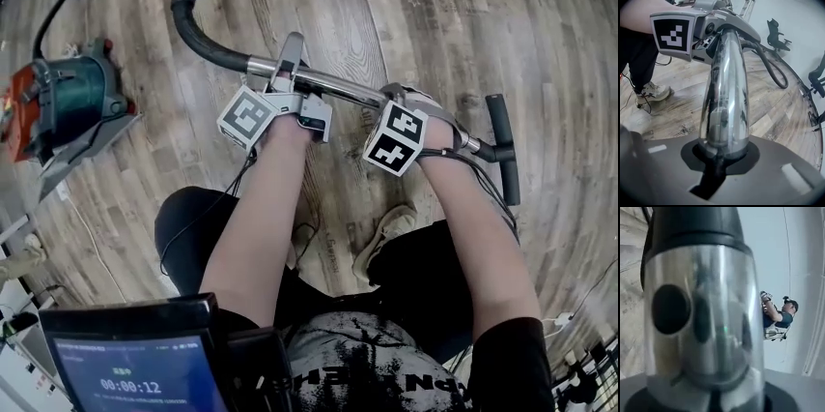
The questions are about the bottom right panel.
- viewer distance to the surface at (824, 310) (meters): 2.64
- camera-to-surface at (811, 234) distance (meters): 2.35
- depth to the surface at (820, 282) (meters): 2.72
